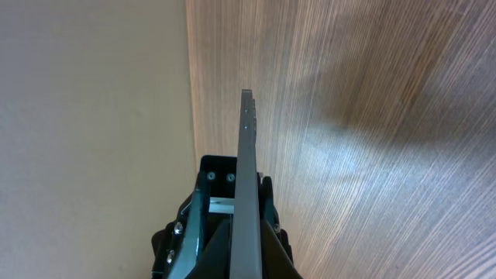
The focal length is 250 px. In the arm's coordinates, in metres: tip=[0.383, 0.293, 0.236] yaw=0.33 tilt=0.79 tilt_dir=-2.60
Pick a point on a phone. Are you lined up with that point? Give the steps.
Phone: at (247, 178)
Spot straight below the gripper: (424, 76)
Gap right in the picture ≈ -0.009 m
Gap up in the picture ≈ 0.014 m, after correcting for the viewing angle (in raw pixels, the point is below the landing spot)
Picture right, in the arm's axes = (cos(yaw), sin(yaw)) = (cos(0.33), sin(0.33)) = (0.946, 0.324)
Picture up, in the arm's axes = (-sin(yaw), cos(yaw)) = (-0.324, 0.946)
Move = gap right × picture right + gap up × picture up = -0.009 × (0.946, 0.324) + 0.014 × (-0.324, 0.946) = (-0.013, 0.010) m
Goal = tip + move = (0.383, 0.293) + (-0.013, 0.010) = (0.370, 0.303) m
Length of the move = √((-0.013)² + 0.010²) = 0.016 m
Lined up (within 0.02 m)? 0.016 < 0.02, so yes
